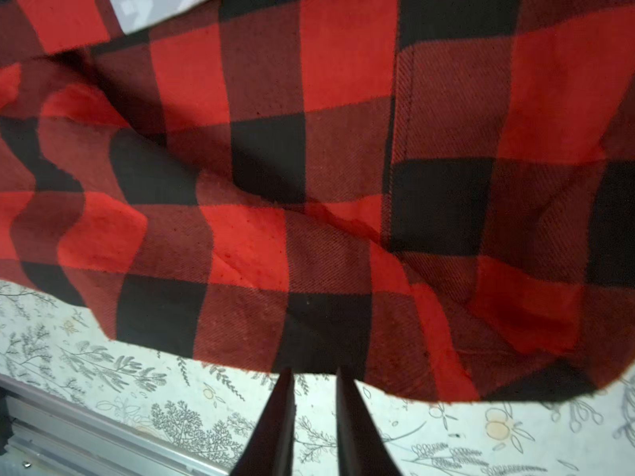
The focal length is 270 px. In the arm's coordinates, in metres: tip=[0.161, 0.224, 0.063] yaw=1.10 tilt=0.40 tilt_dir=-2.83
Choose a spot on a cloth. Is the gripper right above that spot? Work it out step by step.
Cloth: pixel (381, 187)
Spot straight below the gripper: (338, 315)
Offset right in the picture: about 0.018 m
Offset up in the picture: about 0.063 m
Picture right, in the arm's axes = (cos(yaw), sin(yaw)) = (cos(1.10), sin(1.10)) = (0.454, 0.891)
Picture up, in the arm's axes = (-sin(yaw), cos(yaw)) = (-0.891, 0.454)
Move = offset right * picture right + offset up * picture up = 0.018 * (0.454, 0.891) + 0.063 * (-0.891, 0.454) = (-0.048, 0.045) m
Target = tip + move = (0.161, 0.224) + (-0.048, 0.045) = (0.113, 0.269) m
Distance to move = sqrt((-0.048)^2 + 0.045^2) = 0.066 m
Lined up (within 0.02 m)? 0.066 >= 0.02, so no
